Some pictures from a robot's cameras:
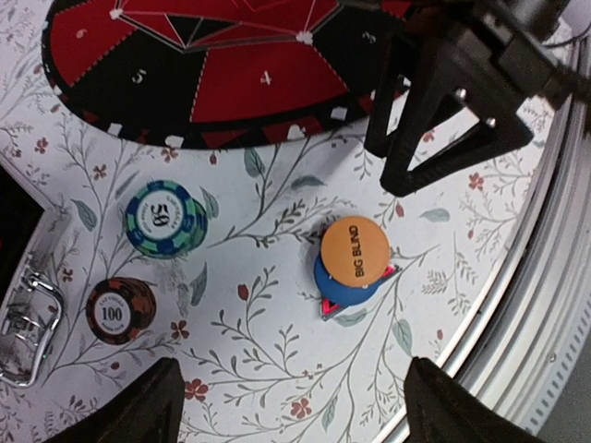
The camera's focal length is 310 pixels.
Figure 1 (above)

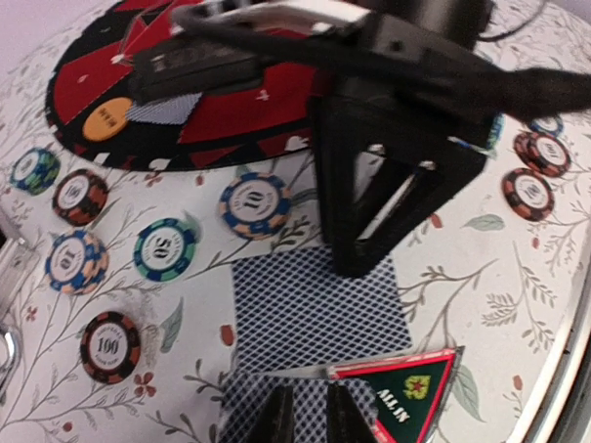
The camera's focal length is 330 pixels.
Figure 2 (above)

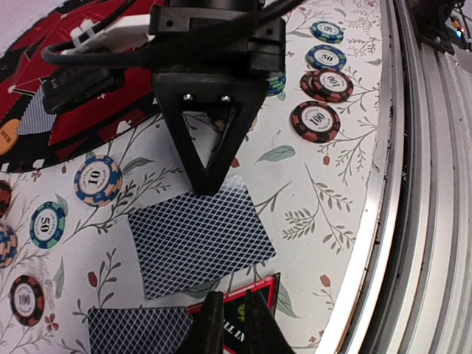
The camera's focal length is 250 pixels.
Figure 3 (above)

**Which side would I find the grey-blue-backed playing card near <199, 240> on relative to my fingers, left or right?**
left

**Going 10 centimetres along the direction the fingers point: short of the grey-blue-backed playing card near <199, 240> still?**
no

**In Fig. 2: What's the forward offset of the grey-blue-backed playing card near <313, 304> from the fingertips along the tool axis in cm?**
7.2 centimetres

